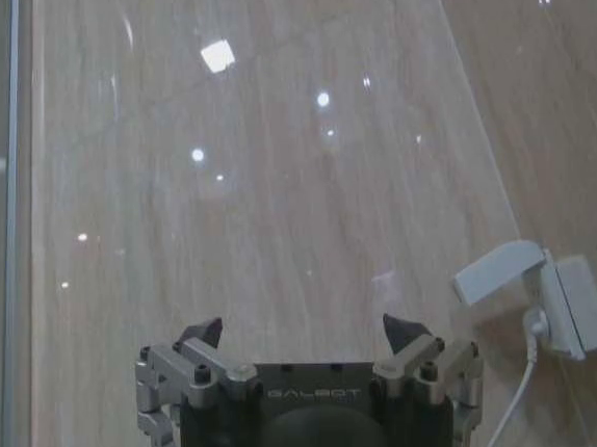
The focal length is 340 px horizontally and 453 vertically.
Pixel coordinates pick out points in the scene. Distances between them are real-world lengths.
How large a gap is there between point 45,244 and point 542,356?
42.62 inches

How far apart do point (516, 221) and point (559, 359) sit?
173 millimetres

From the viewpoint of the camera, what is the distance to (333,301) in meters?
0.647

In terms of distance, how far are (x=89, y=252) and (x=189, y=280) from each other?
0.927 ft

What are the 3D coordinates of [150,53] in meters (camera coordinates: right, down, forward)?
(-0.387, -0.333, 0.872)

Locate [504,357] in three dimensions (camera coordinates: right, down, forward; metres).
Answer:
(0.338, 0.164, 0.554)

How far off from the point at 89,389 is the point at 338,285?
57.6cm

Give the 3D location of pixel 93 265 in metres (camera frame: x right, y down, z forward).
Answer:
(-0.491, 0.076, 0.793)

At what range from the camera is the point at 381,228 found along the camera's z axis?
0.650 m

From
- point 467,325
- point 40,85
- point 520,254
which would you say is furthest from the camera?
point 40,85

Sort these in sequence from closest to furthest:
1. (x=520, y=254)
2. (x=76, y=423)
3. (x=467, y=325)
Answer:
(x=520, y=254), (x=467, y=325), (x=76, y=423)

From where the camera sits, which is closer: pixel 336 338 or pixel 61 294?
pixel 336 338

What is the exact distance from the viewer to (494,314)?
0.568 m

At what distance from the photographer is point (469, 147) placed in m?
0.633

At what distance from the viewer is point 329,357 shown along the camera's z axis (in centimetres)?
63.0

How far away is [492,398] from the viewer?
537mm

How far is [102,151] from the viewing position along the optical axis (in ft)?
2.790

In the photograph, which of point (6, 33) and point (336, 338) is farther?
point (6, 33)

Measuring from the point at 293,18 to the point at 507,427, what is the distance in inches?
28.87

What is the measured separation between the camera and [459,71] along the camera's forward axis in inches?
26.07

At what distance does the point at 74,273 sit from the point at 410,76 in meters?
0.840

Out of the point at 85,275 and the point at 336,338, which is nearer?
the point at 336,338

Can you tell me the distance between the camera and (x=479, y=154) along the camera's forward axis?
0.625 m
